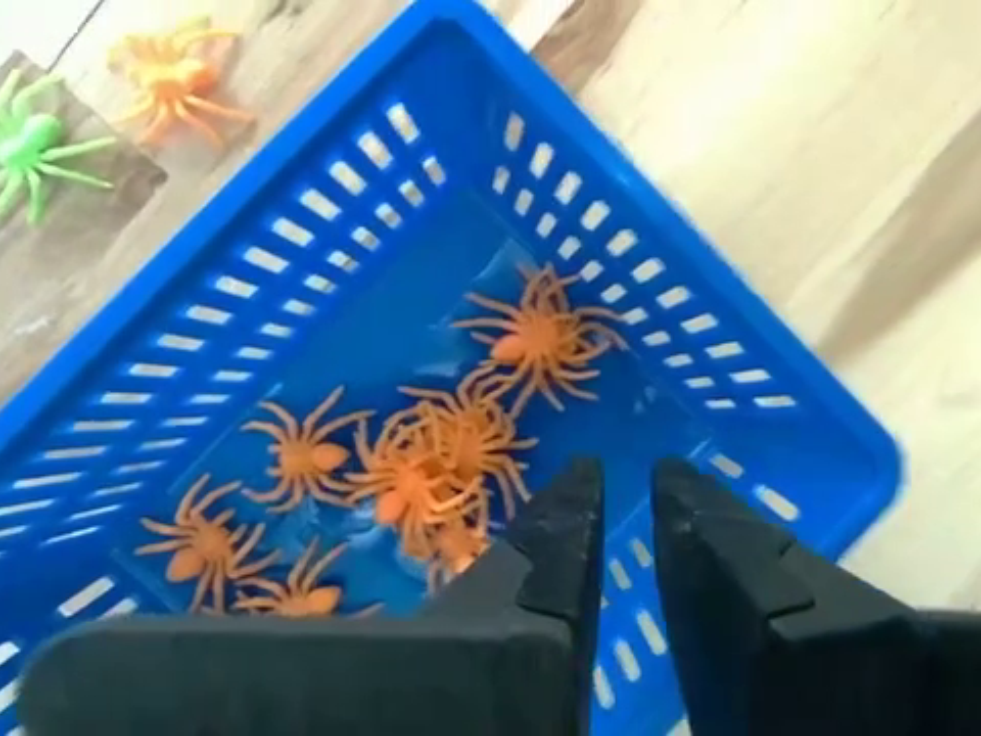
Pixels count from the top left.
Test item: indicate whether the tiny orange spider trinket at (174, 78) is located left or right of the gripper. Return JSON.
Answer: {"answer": "left"}
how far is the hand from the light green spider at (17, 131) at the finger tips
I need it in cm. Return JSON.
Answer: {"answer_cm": 16.2}
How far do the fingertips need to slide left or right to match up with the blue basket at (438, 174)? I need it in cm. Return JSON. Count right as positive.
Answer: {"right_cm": -4.0}
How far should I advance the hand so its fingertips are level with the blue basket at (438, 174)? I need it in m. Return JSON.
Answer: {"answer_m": 0.055}
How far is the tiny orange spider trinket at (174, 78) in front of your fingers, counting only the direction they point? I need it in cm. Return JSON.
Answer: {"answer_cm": 6.9}
